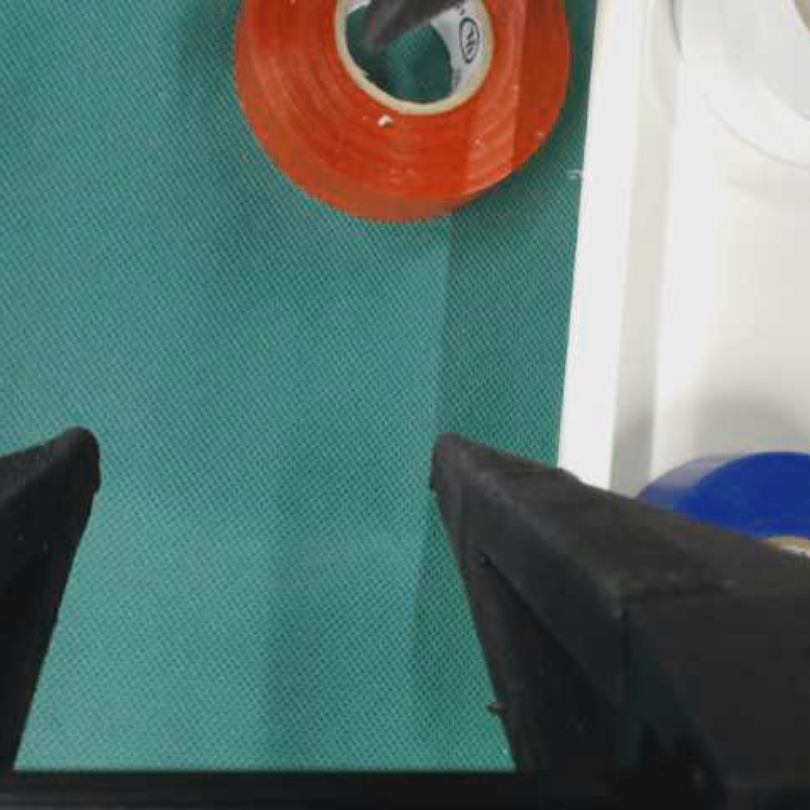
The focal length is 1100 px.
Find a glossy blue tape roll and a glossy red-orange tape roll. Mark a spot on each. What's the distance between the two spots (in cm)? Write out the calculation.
Glossy blue tape roll: at (765, 496), depth ≈ 24.5 cm
Glossy red-orange tape roll: at (380, 156), depth ≈ 23.6 cm
Difference across the image ≈ 11.4 cm
Depth difference = 24.5 − 23.6 = 0.9 cm
Total distance = √(difference across the image² + depth difference²) = √(11.4² + 0.9²) = 11.4 cm
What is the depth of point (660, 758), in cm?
8.9
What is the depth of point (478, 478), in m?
0.14
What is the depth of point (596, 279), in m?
0.22
